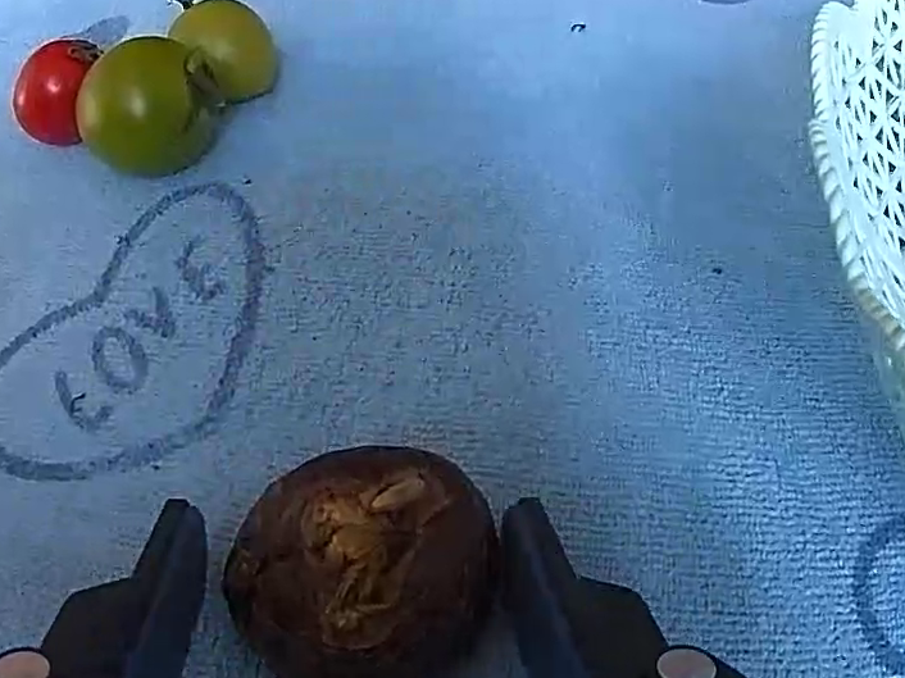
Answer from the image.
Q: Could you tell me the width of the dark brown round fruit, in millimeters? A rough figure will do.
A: ~39 mm
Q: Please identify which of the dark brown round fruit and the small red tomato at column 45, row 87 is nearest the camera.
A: the dark brown round fruit
